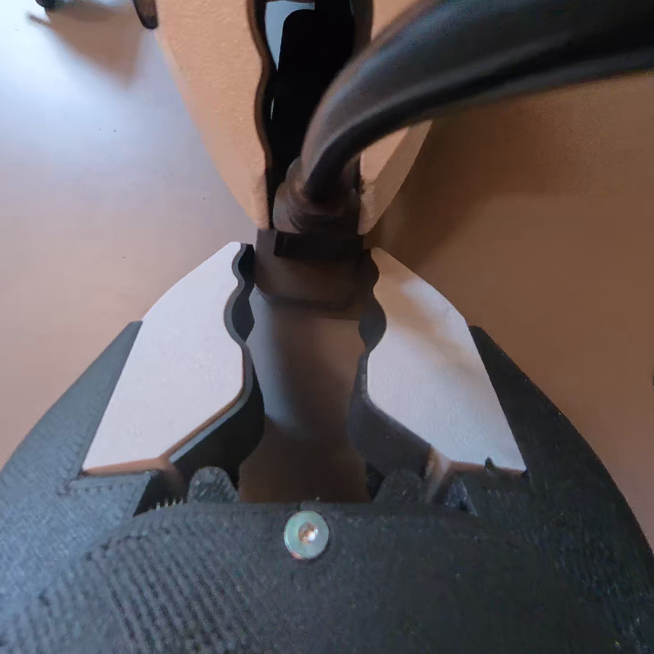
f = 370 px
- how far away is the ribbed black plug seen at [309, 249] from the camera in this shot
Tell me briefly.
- Close to 11.5 centimetres.
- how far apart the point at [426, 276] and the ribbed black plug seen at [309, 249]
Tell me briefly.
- About 6.4 centimetres, straight-line.
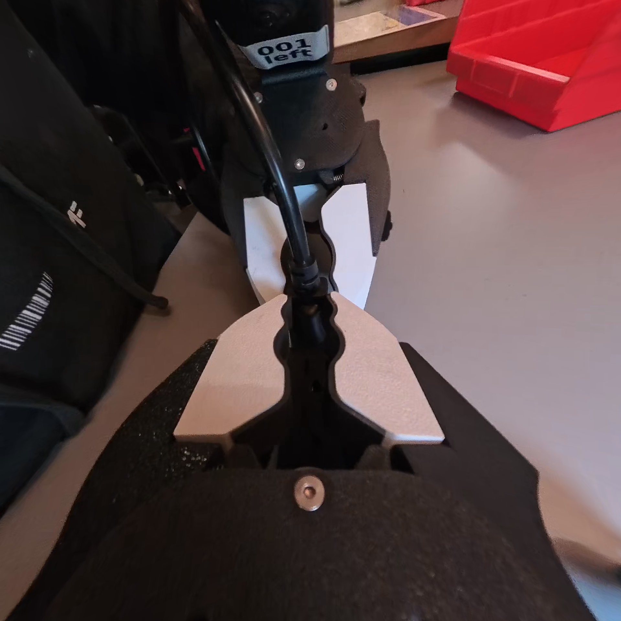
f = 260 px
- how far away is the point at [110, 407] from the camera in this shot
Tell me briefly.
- Close to 19.7 centimetres.
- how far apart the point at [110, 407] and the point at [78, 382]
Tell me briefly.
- About 2.8 centimetres, straight-line.
